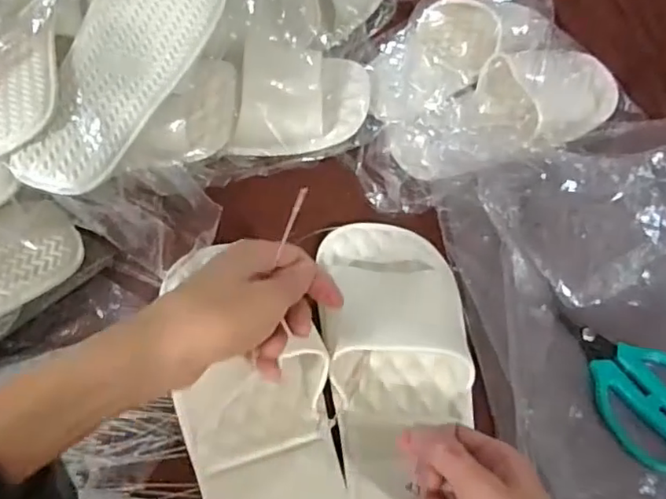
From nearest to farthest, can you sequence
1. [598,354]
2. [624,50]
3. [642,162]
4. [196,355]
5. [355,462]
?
1. [196,355]
2. [355,462]
3. [598,354]
4. [642,162]
5. [624,50]

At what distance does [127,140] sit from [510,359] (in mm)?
311

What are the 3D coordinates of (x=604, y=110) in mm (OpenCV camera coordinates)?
(260, -135, 585)

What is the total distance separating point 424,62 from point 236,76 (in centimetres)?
18.9

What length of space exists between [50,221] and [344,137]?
266 millimetres

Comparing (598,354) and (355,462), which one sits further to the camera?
(598,354)

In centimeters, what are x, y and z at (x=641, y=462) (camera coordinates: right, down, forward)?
(21.6, 15.0, 43.5)

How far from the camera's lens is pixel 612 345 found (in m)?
0.469

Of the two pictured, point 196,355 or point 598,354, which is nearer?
point 196,355

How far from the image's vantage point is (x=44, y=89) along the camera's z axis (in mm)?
395

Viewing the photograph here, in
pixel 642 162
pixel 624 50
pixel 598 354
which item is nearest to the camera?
pixel 598 354

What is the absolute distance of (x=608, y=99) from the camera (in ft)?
1.935

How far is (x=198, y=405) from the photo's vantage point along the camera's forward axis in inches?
16.29

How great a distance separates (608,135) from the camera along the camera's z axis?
57.4cm

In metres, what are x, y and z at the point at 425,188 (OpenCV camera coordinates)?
(0.081, -0.055, 0.527)

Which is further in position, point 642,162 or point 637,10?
point 637,10

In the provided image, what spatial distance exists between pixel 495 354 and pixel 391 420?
94mm

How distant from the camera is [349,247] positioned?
497 mm

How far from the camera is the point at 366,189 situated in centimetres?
52.0

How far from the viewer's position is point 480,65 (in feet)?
1.964

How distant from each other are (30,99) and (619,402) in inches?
18.68

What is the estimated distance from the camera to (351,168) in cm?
53.7

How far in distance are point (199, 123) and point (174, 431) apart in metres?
0.266
